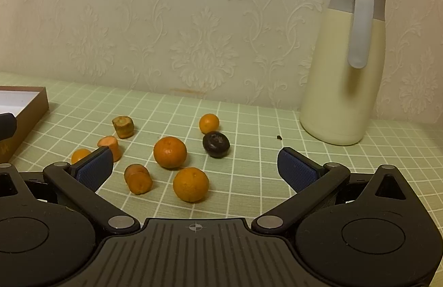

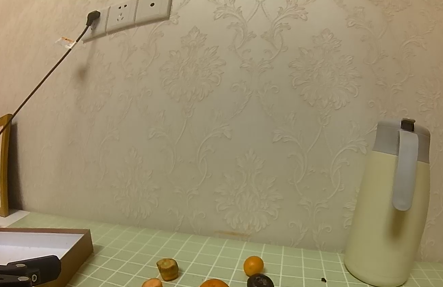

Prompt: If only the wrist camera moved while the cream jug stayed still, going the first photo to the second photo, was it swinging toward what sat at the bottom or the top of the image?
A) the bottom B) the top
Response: B) the top

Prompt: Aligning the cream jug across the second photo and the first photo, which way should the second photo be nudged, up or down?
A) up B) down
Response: A) up

